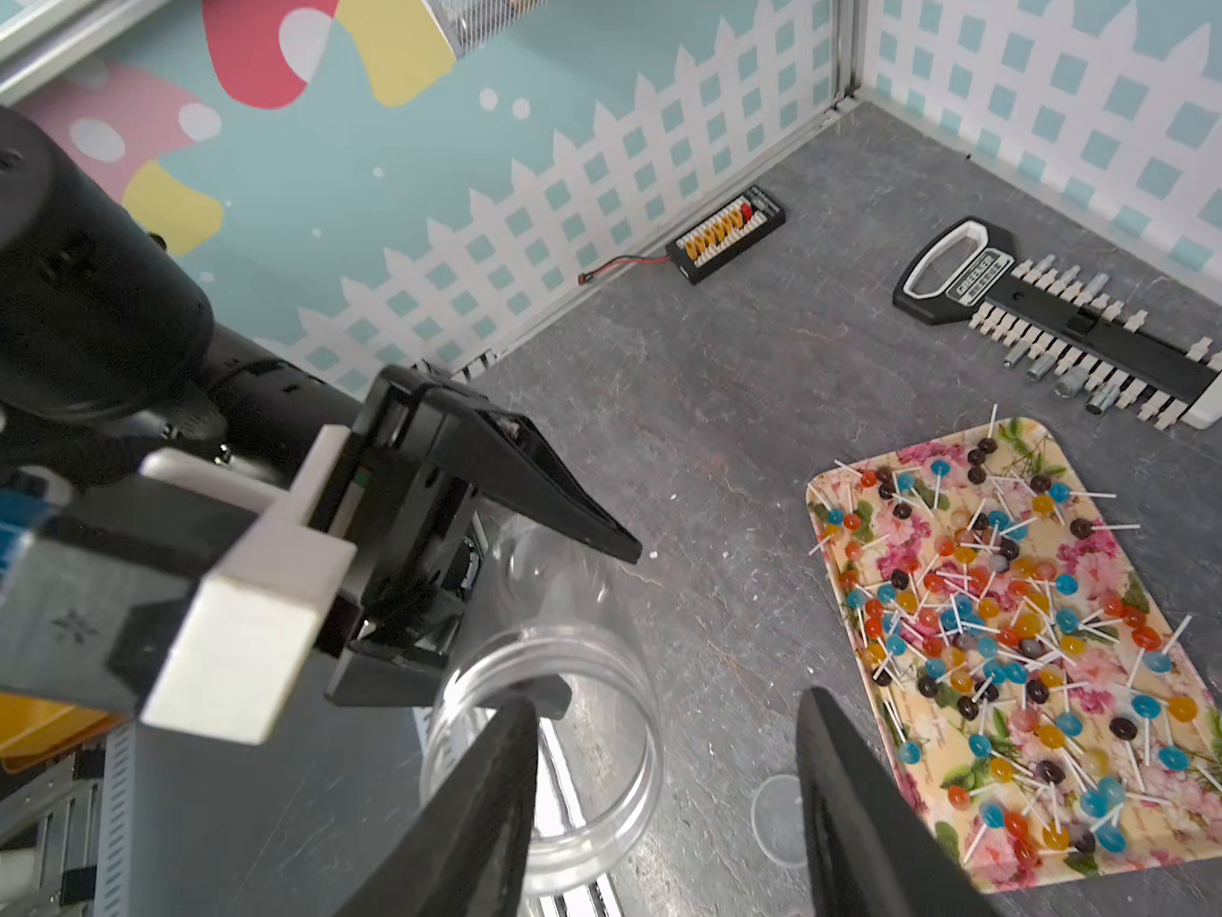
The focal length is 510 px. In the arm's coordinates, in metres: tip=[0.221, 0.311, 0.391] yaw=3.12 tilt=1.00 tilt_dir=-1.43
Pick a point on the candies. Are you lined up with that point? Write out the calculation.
Candies: at (1010, 636)
Going straight down, the gripper lands at: (779, 755)
Gap right in the image ≈ 0.182 m
Gap up in the image ≈ 0.075 m
Image right, in the arm's axes = (cos(yaw), sin(yaw)) = (cos(3.12), sin(3.12)) = (-1.000, 0.022)
Image up, in the arm's axes = (-sin(yaw), cos(yaw)) = (-0.022, -1.000)
Move = gap right × image right + gap up × image up = 0.182 × (-1.000, 0.022) + 0.075 × (-0.022, -1.000) = (-0.184, -0.071) m
Goal = tip + move = (0.221, 0.311) + (-0.184, -0.071) = (0.037, 0.240) m
Distance to move = √((-0.184)² + (-0.071)²) = 0.197 m
Lined up (within 0.02 m)? 0.197 ≥ 0.02, so no
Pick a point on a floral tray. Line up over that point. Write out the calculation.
Floral tray: at (819, 509)
Going straight down, the gripper lands at: (779, 755)
Gap right in the image ≈ 0.057 m
Gap up in the image ≈ 0.189 m
Image right, in the arm's axes = (cos(yaw), sin(yaw)) = (cos(3.12), sin(3.12)) = (-1.000, 0.022)
Image up, in the arm's axes = (-sin(yaw), cos(yaw)) = (-0.022, -1.000)
Move = gap right × image right + gap up × image up = 0.057 × (-1.000, 0.022) + 0.189 × (-0.022, -1.000) = (-0.061, -0.188) m
Goal = tip + move = (0.221, 0.311) + (-0.061, -0.188) = (0.160, 0.123) m
Distance to move = √((-0.061)² + (-0.188)²) = 0.198 m
Lined up already (within 0.02 m)? 0.198 ≥ 0.02, so no
